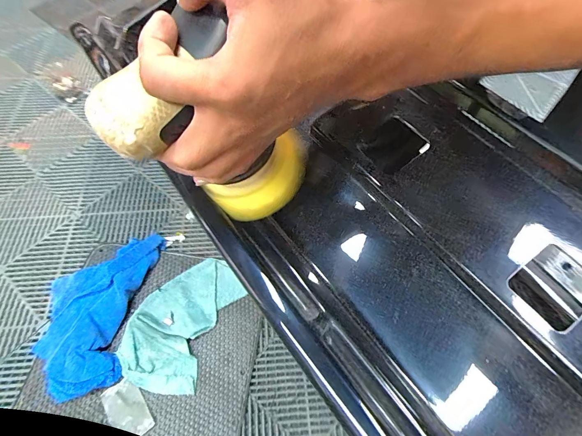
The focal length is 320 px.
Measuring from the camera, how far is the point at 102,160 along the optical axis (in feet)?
3.02

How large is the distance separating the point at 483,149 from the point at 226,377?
61.4 centimetres

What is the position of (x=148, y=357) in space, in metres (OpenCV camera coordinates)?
(-0.287, 0.282, 0.649)

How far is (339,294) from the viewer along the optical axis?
1.045 feet

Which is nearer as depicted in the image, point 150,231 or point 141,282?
point 141,282

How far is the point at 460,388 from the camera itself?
1204mm

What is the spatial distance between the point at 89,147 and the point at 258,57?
96.9cm

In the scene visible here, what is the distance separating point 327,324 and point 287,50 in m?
0.19

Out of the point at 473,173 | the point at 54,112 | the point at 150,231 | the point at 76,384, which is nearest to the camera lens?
the point at 473,173

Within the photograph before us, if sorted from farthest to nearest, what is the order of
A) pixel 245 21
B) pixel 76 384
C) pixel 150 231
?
pixel 150 231 → pixel 76 384 → pixel 245 21

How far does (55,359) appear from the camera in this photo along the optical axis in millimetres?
631

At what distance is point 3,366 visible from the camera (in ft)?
2.16

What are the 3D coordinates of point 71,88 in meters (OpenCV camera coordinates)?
(-0.695, -0.410, 1.018)

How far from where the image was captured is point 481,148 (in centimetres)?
35.9

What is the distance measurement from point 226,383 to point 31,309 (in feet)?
1.52

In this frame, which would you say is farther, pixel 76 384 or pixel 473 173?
pixel 76 384

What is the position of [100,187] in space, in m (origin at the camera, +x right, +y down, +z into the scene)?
(-0.518, -0.084, 0.876)

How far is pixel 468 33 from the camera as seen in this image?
0.17 meters

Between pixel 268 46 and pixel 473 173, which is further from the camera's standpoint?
pixel 473 173

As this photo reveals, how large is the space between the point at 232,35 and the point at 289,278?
188 mm

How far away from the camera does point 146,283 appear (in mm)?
741

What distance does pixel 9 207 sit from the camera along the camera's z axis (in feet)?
2.73

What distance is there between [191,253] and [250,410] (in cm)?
37.3
